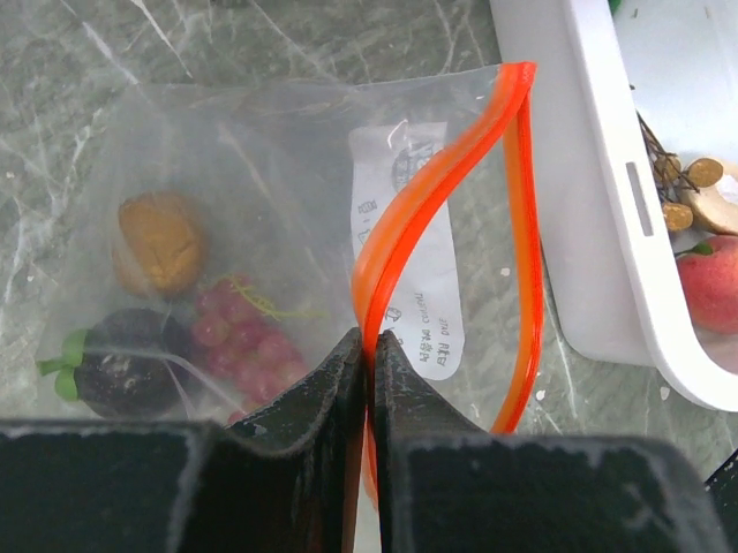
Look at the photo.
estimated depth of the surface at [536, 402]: 36 cm
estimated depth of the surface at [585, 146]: 28 cm
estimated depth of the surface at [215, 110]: 36 cm
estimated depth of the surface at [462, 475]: 3 cm
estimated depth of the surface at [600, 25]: 25 cm
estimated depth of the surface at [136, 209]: 34 cm
